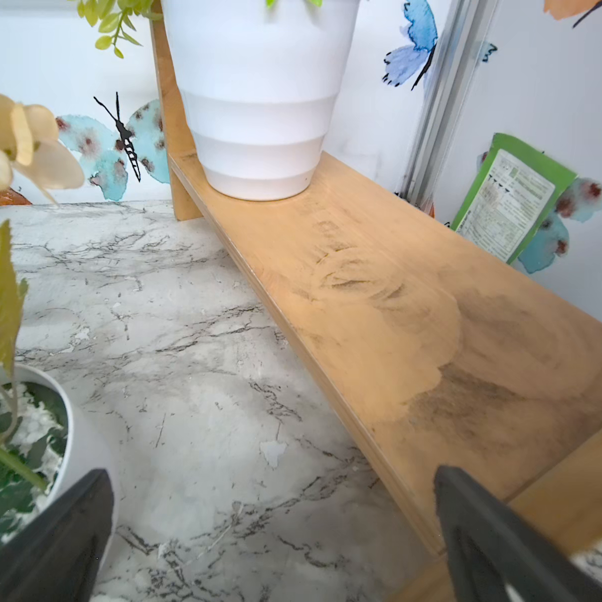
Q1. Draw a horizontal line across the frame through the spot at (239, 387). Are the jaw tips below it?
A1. yes

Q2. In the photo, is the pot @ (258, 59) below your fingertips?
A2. no

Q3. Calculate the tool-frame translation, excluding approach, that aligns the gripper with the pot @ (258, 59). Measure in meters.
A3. 0.006 left; 0.116 up

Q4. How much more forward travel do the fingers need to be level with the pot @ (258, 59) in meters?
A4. 0.167

